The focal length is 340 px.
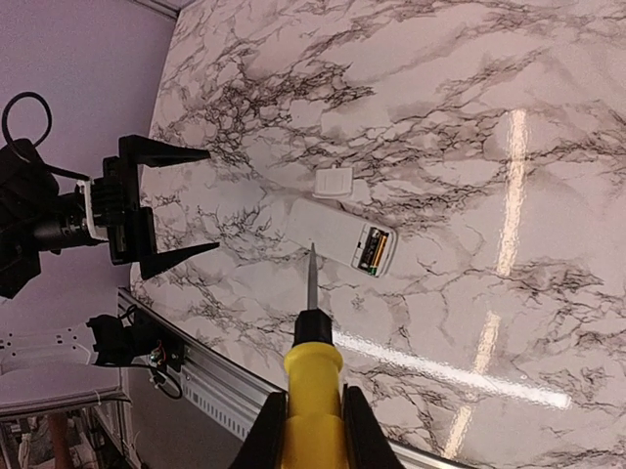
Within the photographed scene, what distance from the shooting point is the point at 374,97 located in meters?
0.358

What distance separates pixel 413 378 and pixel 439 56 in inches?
13.49

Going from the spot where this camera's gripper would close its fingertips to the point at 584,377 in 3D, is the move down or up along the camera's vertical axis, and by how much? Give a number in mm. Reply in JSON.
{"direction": "down", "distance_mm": 80}

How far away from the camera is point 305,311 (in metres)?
0.117

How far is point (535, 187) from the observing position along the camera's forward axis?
255 mm

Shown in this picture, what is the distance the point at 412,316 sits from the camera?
32.2 centimetres

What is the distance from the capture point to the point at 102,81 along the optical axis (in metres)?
0.634

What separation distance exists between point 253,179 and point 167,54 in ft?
1.572

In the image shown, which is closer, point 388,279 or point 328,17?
point 388,279

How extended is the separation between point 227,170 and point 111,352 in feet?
1.238

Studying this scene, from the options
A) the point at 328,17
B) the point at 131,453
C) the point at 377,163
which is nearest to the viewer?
the point at 377,163

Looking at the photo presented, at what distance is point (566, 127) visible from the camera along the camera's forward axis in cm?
23.4

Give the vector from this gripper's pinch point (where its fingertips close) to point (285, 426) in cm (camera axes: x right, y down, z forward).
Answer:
(-0.8, -0.1, -1.6)

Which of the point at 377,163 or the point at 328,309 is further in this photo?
the point at 328,309

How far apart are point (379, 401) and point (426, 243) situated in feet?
0.592

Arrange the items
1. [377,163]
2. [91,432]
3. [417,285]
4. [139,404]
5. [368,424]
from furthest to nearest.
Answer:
[91,432] → [139,404] → [377,163] → [417,285] → [368,424]

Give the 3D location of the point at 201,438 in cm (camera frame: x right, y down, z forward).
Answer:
(-19.2, 38.2, 52.5)

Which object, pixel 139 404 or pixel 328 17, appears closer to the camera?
pixel 328 17

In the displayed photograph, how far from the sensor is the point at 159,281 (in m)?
0.617

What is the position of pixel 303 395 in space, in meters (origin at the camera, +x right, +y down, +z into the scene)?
(0.000, 0.045, 0.085)

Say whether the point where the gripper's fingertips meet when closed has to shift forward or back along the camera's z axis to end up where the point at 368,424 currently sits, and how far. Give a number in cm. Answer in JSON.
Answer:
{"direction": "back", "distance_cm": 2.4}

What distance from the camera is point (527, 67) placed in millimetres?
254

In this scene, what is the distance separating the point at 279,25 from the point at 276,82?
106 mm

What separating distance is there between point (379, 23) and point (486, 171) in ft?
0.744

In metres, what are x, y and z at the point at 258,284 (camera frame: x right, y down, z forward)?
(-0.063, 0.072, 0.452)

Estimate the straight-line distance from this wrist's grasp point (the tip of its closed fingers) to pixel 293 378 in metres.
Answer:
0.010

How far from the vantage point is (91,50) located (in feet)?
1.947
